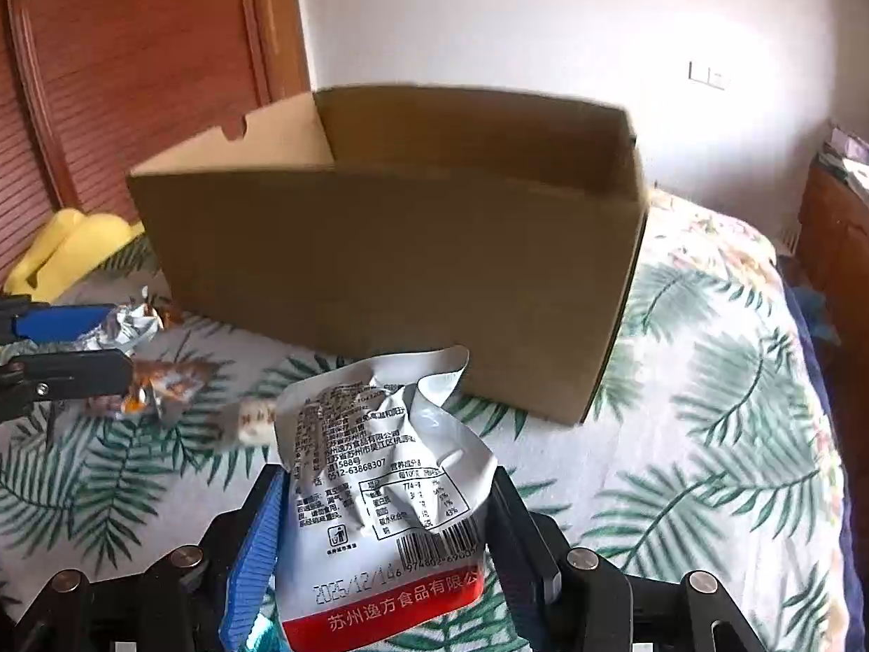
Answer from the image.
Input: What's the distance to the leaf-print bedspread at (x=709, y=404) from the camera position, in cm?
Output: approximately 20.3 centimeters
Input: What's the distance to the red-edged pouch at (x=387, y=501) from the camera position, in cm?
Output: approximately 9.8 centimeters
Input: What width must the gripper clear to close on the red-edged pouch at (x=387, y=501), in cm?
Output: approximately 4.9 centimeters
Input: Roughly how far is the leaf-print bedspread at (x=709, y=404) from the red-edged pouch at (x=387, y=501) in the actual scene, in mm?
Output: approximately 221 millimeters
